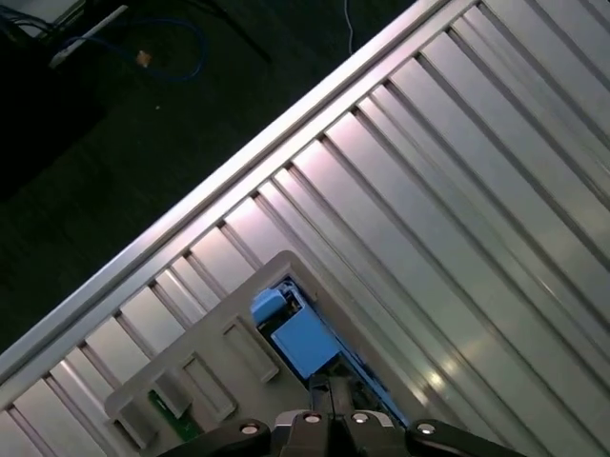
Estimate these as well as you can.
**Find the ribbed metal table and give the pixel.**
(457,190)

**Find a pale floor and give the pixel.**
can't see any pale floor

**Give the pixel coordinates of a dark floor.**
(144,162)

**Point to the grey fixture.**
(224,376)

